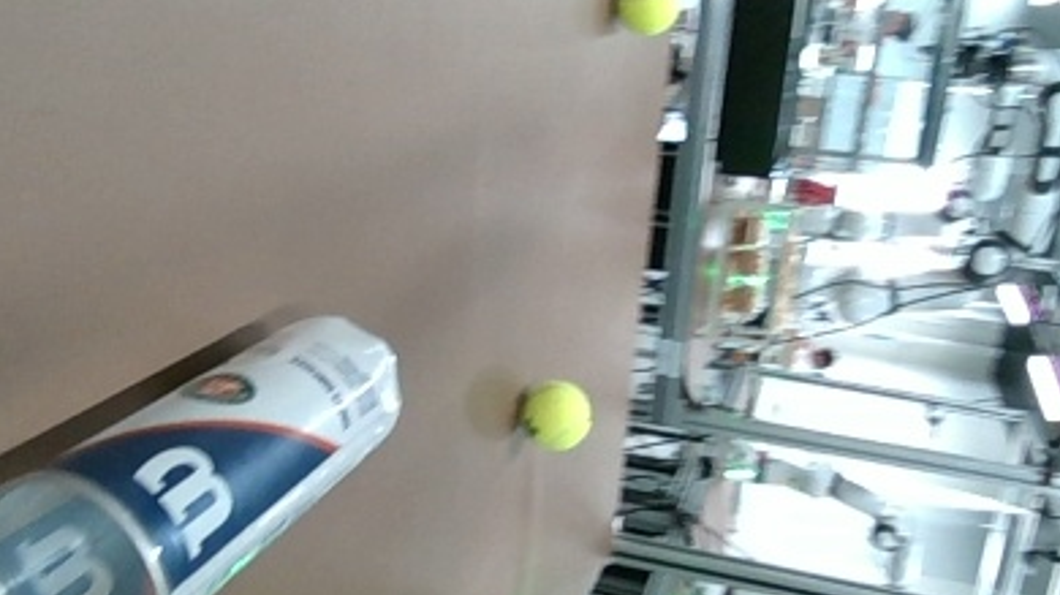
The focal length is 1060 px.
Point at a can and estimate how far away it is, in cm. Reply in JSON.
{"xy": [104, 547], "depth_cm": 35.2}
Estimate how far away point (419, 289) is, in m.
0.72
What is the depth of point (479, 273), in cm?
83.5
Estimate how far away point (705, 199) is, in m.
2.25
